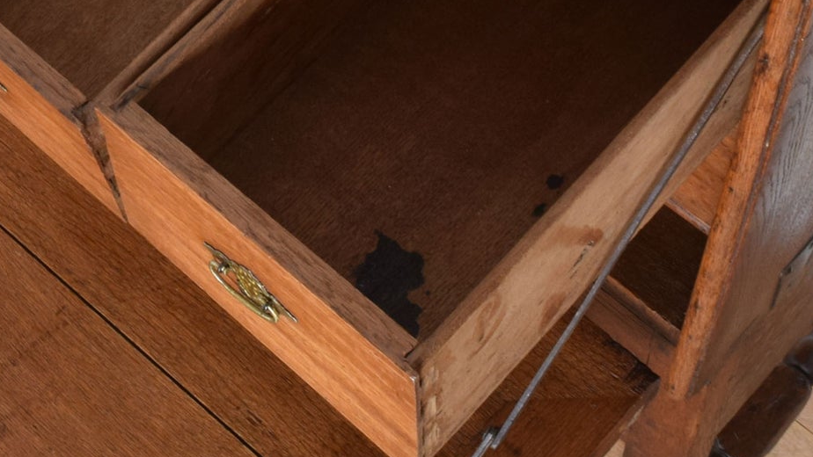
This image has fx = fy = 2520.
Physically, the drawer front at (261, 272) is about 0.27m in length.
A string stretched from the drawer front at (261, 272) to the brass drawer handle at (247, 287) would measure 0.04m.
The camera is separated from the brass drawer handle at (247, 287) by 1.46m.
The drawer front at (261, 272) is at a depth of 1.43m.
